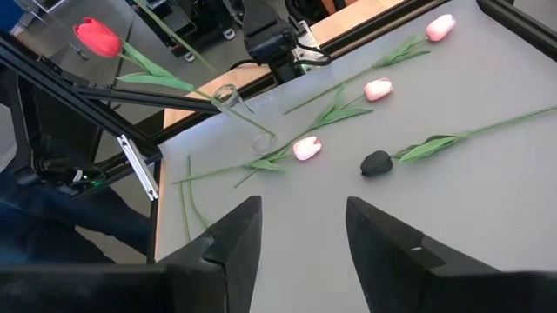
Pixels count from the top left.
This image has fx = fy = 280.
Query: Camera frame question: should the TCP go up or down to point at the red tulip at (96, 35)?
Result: up
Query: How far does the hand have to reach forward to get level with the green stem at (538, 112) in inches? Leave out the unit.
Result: 10.7
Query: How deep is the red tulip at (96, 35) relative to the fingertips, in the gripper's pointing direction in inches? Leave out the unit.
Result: 9.9
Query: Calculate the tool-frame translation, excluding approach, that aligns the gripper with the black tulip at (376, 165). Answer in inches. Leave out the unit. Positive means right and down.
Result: 5.0, 3.8
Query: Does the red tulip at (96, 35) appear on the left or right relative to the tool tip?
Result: left
